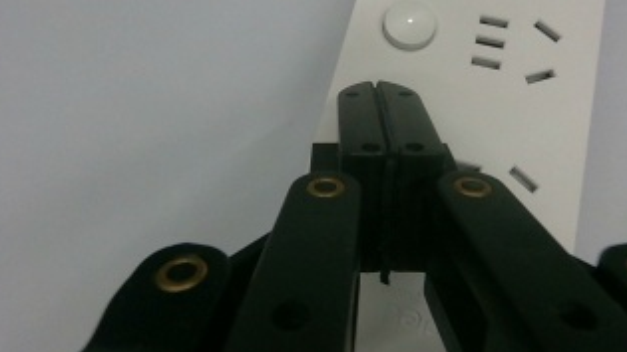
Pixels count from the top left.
Query: Which side should I shove the round white button near (411, 24) from, left or right, so it slides out of the frame across the more distant side edge?
Result: right
Query: Starting from the middle of the photo, should the arm slide right or left to touch the power strip?
Result: right
